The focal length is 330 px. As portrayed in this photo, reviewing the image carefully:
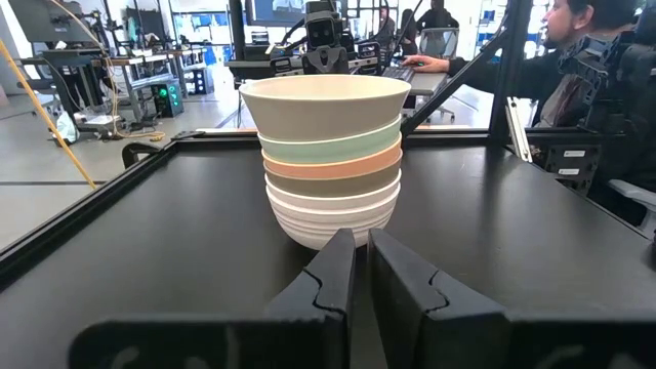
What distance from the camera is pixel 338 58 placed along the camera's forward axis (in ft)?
1.725

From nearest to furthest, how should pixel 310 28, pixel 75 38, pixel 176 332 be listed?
pixel 176 332 → pixel 310 28 → pixel 75 38

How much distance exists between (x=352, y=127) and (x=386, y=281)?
22.1 centimetres

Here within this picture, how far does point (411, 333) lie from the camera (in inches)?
2.58

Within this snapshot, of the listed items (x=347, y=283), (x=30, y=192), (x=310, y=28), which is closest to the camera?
(x=347, y=283)

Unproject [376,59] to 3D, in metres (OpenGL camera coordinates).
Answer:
(0.081, 0.225, -0.582)

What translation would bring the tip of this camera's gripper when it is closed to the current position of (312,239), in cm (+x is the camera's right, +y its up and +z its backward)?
(-3.0, -3.5, -24.0)

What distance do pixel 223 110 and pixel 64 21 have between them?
2062mm

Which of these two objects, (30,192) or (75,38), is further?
(75,38)

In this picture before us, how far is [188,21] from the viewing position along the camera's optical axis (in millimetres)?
5002

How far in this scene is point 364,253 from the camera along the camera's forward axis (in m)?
0.391

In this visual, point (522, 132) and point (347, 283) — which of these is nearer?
point (347, 283)

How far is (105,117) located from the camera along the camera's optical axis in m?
4.245

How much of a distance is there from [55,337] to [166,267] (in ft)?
0.361

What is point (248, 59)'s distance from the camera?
128.8 centimetres

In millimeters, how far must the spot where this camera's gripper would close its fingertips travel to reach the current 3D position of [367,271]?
264

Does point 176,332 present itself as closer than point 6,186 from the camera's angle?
Yes

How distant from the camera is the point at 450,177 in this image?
582mm

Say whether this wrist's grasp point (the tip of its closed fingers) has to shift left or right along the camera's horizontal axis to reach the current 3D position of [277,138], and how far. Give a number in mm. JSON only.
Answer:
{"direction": "left", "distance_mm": 59}

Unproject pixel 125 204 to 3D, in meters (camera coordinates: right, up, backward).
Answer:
(-0.320, -0.026, -0.513)

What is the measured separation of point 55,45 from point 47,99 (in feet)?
3.312

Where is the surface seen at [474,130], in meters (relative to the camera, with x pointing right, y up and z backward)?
(0.341, 0.135, -0.786)

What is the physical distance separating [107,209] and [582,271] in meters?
0.631

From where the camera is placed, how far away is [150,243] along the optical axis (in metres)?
0.417

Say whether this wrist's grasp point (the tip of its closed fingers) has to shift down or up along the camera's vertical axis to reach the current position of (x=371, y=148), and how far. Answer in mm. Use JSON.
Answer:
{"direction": "up", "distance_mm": 56}

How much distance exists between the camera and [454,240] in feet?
1.343

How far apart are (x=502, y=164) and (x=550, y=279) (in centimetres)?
33.8
